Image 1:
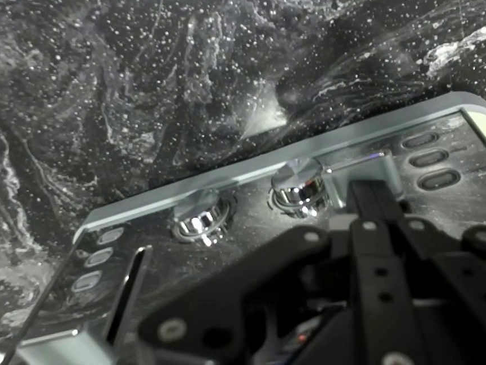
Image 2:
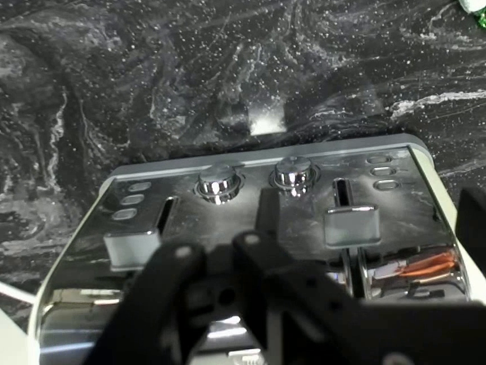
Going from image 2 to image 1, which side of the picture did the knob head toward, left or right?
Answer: left
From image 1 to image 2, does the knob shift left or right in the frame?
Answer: right
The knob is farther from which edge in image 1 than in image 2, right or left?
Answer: right
